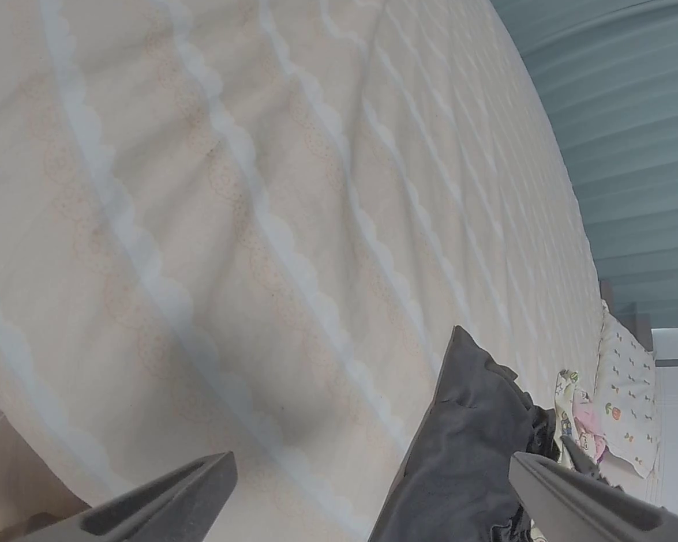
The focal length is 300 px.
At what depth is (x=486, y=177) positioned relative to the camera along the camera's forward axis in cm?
39.4

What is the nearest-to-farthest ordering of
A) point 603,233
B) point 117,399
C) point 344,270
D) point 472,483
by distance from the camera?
point 117,399 → point 344,270 → point 472,483 → point 603,233

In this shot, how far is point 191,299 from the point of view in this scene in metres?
0.142

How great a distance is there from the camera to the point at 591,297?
92.1 centimetres

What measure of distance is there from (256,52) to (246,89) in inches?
1.60

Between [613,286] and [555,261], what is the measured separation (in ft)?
4.291

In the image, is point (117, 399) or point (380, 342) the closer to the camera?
point (117, 399)

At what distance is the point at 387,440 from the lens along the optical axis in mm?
205

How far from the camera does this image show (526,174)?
543 millimetres

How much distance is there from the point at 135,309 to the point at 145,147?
83mm

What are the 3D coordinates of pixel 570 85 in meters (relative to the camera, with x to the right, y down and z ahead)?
(1.004, -0.891, 1.020)

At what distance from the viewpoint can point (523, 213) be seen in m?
0.483

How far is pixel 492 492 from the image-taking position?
25.0cm

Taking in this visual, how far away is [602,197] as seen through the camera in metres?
1.148

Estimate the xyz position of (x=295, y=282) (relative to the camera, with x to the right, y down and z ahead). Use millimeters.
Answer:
(-27, 7, 183)

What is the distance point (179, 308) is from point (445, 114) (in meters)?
0.371

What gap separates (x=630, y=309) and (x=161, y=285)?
214.3cm

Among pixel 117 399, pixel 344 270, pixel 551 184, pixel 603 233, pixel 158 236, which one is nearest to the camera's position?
pixel 117 399

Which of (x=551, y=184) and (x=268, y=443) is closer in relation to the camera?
(x=268, y=443)

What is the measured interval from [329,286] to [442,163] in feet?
0.716

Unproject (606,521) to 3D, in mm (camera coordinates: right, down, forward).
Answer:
(51, 47, 31)

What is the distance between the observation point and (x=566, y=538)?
0.129ft

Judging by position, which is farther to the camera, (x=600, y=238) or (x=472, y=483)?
(x=600, y=238)
